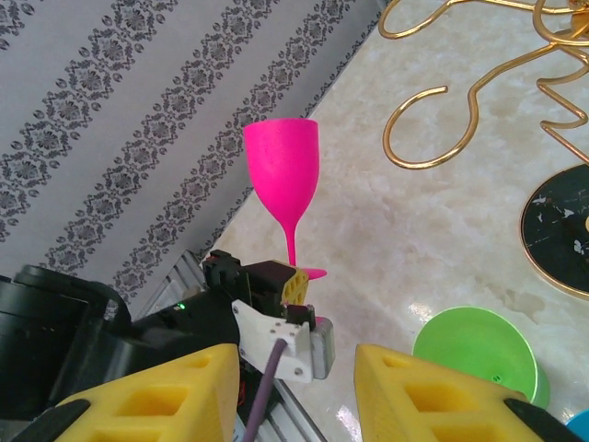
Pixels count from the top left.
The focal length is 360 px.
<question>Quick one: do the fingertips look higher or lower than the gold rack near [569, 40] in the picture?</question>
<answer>The fingertips are lower in the picture.</answer>
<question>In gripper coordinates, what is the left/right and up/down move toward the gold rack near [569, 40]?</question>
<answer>In the tool frame, pointing the fingers straight at the gold rack near [569, 40] calls for a shift of 13.4cm right and 7.7cm up.</answer>
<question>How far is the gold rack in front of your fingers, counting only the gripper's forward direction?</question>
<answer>In the pointing direction, the distance still to close between the jaws and the gold rack is 12.8cm.</answer>
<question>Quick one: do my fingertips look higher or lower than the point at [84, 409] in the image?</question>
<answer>In the image, the fingertips appear higher than the point at [84, 409].</answer>
